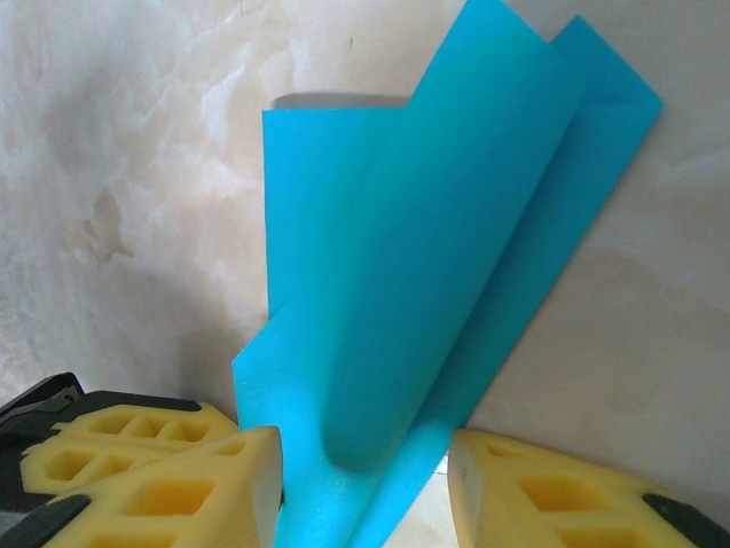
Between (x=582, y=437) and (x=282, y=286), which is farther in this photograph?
(x=282, y=286)

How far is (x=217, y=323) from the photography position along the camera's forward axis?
5.57 inches

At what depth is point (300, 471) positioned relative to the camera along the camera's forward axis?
4.21 inches

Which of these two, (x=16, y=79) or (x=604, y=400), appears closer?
(x=604, y=400)

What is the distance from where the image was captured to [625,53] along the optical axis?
0.198 ft

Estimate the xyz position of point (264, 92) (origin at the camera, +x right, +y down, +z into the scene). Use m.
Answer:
(-0.024, -0.043, 0.107)

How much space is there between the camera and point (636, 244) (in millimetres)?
64

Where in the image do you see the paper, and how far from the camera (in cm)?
[434, 263], 7.1 cm

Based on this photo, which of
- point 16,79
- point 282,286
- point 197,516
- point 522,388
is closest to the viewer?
point 197,516

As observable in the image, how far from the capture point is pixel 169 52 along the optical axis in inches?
5.05

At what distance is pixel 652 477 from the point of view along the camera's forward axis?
0.226ft

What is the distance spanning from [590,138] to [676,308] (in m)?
0.03

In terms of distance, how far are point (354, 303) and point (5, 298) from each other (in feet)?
1.16

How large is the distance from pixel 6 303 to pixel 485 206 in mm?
379

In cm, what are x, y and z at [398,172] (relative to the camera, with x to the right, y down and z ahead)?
(0.5, -1.6, 7.3)

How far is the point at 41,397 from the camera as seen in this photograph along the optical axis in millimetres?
162

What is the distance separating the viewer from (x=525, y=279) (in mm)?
72

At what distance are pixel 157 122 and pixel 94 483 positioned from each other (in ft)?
0.36
